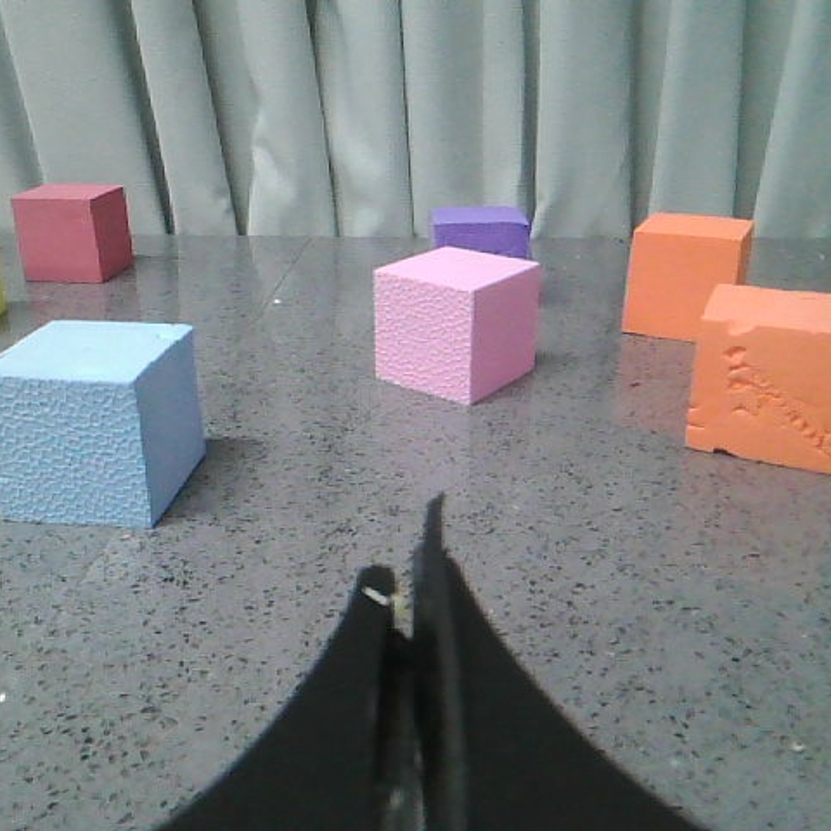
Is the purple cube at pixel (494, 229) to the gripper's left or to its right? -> Right, I think.
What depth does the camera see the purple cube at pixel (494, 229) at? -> 21.1 inches, roughly.
